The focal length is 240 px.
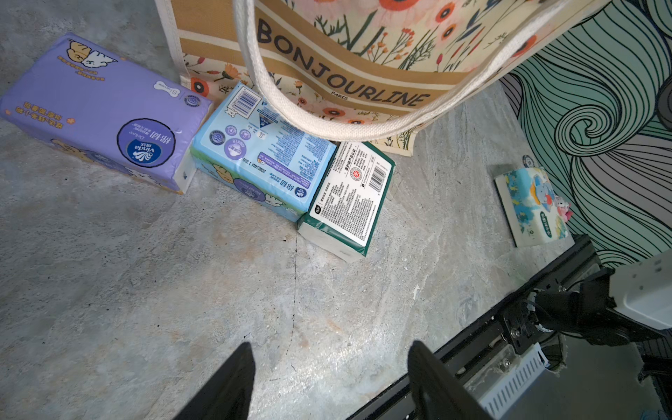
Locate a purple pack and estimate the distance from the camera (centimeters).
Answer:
[98, 109], 21.7 centimeters

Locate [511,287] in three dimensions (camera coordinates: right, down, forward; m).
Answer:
(0.339, 0.129, 0.443)

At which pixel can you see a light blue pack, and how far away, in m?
[262,160], 0.261 m

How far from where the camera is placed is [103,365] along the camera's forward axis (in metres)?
0.22

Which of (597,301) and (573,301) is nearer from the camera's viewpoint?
(597,301)

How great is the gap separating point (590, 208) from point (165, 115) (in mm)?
889

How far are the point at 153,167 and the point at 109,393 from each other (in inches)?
7.86

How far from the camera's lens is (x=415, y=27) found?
0.580 feet

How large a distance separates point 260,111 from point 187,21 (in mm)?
93

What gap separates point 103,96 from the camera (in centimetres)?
22.1

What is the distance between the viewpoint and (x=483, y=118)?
0.55 m

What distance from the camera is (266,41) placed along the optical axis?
20.7 cm

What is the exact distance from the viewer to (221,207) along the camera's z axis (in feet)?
0.94

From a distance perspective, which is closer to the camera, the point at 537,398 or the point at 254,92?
the point at 254,92

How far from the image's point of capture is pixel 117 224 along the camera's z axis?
24.6 cm

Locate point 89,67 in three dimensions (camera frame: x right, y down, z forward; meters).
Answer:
(-0.230, -0.132, 0.224)

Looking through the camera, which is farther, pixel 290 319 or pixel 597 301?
pixel 597 301

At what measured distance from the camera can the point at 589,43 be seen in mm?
513

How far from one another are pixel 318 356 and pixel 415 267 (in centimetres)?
19.0

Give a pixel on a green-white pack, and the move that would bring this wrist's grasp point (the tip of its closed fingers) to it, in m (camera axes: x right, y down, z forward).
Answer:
(349, 196), offset (0.022, -0.071, 0.196)
